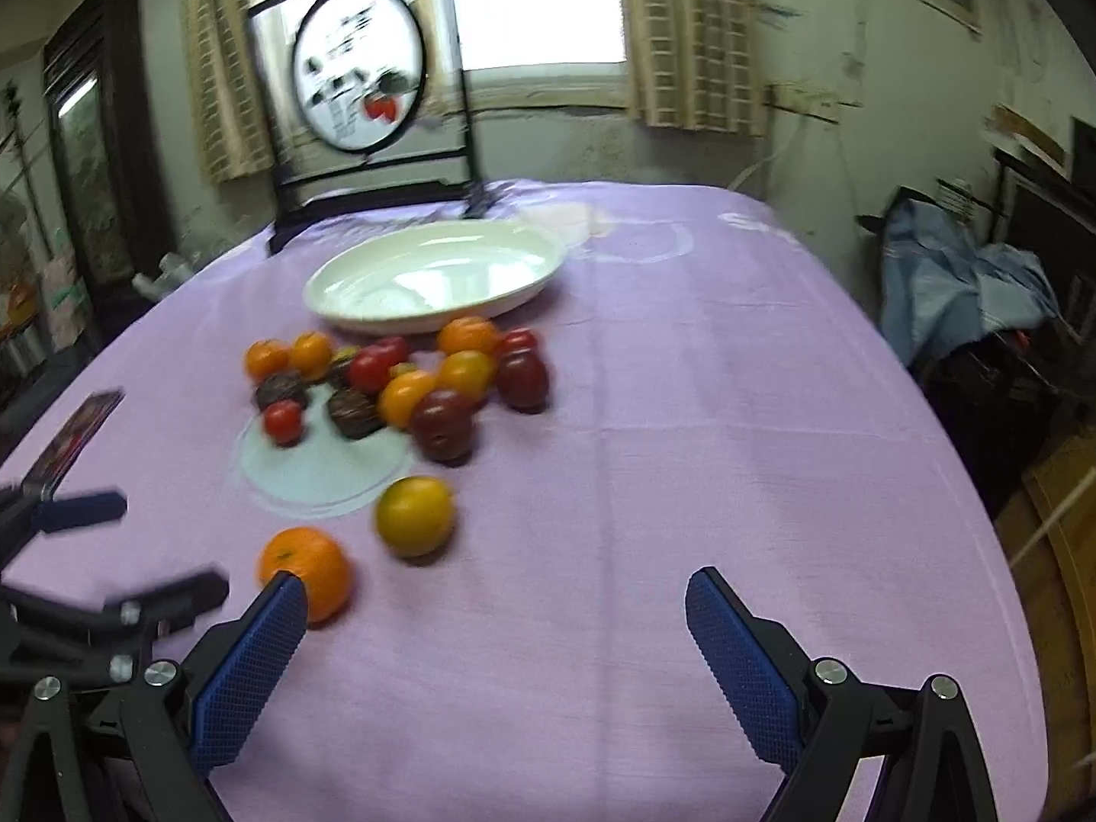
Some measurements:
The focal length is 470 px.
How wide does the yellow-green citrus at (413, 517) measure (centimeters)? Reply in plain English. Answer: The physical width of the yellow-green citrus at (413, 517) comes out to 4 cm.
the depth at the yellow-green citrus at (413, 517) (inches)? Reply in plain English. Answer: The camera sees the yellow-green citrus at (413, 517) at a depth of 8 in.
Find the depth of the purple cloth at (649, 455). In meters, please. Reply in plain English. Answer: Looking through the camera, the purple cloth at (649, 455) is about 0.26 m away.
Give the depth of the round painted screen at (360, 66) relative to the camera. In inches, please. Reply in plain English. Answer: From the viewpoint of this photo, the round painted screen at (360, 66) is 20 in away.
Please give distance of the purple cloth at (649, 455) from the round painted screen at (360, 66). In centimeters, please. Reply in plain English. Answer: From the purple cloth at (649, 455) to the round painted screen at (360, 66) it is 68 cm.
